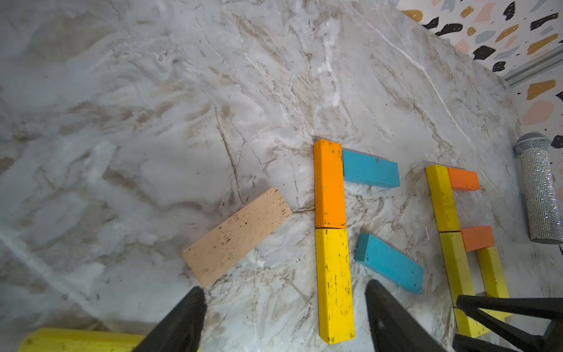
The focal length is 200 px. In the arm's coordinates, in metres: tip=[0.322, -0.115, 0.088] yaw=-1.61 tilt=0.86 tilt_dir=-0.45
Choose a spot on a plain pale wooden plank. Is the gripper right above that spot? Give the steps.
Plain pale wooden plank: pixel (237, 238)
Where the gripper would land: (238, 275)
Error right in the picture ≈ -0.006 m
Error up in the picture ≈ 0.027 m
Picture right, in the arm's axes = (cos(yaw), sin(yaw)) = (cos(-1.61), sin(-1.61)) = (-0.039, -0.999)
Picture up, in the arm's axes = (-sin(yaw), cos(yaw)) = (0.999, -0.039)
Move = error right · picture right + error up · picture up = -0.006 · (-0.039, -0.999) + 0.027 · (0.999, -0.039) = (0.027, 0.005) m
New position = tip + move = (0.322, -0.115) + (0.027, 0.005) = (0.349, -0.110) m
Distance to move = √(0.027² + 0.005²) = 0.027 m
Lined up (within 0.02 m)? 0.027 ≥ 0.02, so no
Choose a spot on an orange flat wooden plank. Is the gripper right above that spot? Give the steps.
Orange flat wooden plank: pixel (329, 182)
Where the gripper would land: (238, 275)
Error right in the picture ≈ 0.086 m
Error up in the picture ≈ 0.079 m
Picture right, in the arm's axes = (cos(yaw), sin(yaw)) = (cos(-1.61), sin(-1.61)) = (-0.039, -0.999)
Picture up, in the arm's axes = (-sin(yaw), cos(yaw)) = (0.999, -0.039)
Move = error right · picture right + error up · picture up = 0.086 · (-0.039, -0.999) + 0.079 · (0.999, -0.039) = (0.076, -0.089) m
New position = tip + move = (0.322, -0.115) + (0.076, -0.089) = (0.398, -0.204) m
Distance to move = √(0.076² + (-0.089)²) = 0.117 m
Lined up (within 0.02 m)? 0.117 ≥ 0.02, so no
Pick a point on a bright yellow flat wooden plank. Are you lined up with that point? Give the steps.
Bright yellow flat wooden plank: pixel (334, 284)
Where the gripper would land: (238, 275)
Error right in the picture ≈ 0.085 m
Error up in the picture ≈ -0.011 m
Picture right, in the arm's axes = (cos(yaw), sin(yaw)) = (cos(-1.61), sin(-1.61)) = (-0.039, -0.999)
Picture up, in the arm's axes = (-sin(yaw), cos(yaw)) = (0.999, -0.039)
Move = error right · picture right + error up · picture up = 0.085 · (-0.039, -0.999) + (-0.011) · (0.999, -0.039) = (-0.014, -0.084) m
New position = tip + move = (0.322, -0.115) + (-0.014, -0.084) = (0.308, -0.199) m
Distance to move = √((-0.014)² + (-0.084)²) = 0.085 m
Lined up (within 0.02 m)? 0.085 ≥ 0.02, so no
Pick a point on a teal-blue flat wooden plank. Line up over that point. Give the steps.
Teal-blue flat wooden plank: pixel (370, 169)
Where the gripper would land: (238, 275)
Error right in the picture ≈ 0.145 m
Error up in the picture ≈ 0.102 m
Picture right, in the arm's axes = (cos(yaw), sin(yaw)) = (cos(-1.61), sin(-1.61)) = (-0.039, -0.999)
Picture up, in the arm's axes = (-sin(yaw), cos(yaw)) = (0.999, -0.039)
Move = error right · picture right + error up · picture up = 0.145 · (-0.039, -0.999) + 0.102 · (0.999, -0.039) = (0.096, -0.149) m
New position = tip + move = (0.322, -0.115) + (0.096, -0.149) = (0.418, -0.264) m
Distance to move = √(0.096² + (-0.149)²) = 0.177 m
Lined up to begin with (within 0.02 m)? 0.177 ≥ 0.02, so no
